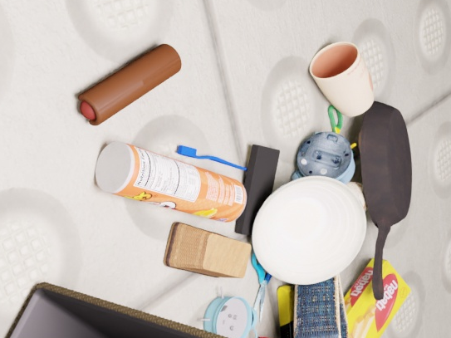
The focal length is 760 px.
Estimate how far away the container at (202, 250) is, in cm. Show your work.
Edge pixels: (166, 243), (249, 263)
True span across the view: about 11.7 cm
Span in the image = sqrt((249 - 166)^2 + (263 - 243)^2) = 85 px
Depth = focal length * true span / span in the image = 760 * 11.7 / 85 = 104.6 cm
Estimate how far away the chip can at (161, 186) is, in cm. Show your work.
Edge pixels: (96, 162), (246, 202)
True span across the view: about 19.9 cm
Span in the image = sqrt((246 - 96)^2 + (202 - 162)^2) = 155 px
Depth = focal length * true span / span in the image = 760 * 19.9 / 155 = 97.6 cm
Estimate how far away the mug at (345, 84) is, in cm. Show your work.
Edge pixels: (323, 47), (365, 112)
True span across the view: about 12.7 cm
Span in the image = sqrt((365 - 323)^2 + (112 - 47)^2) = 77 px
Depth = focal length * true span / span in the image = 760 * 12.7 / 77 = 125.4 cm
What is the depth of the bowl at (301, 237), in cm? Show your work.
Edge pixels: (251, 232), (366, 232)
True span across the view: about 17.6 cm
Span in the image = 366 - 251 = 115 px
Depth = focal length * true span / span in the image = 760 * 17.6 / 115 = 116.3 cm
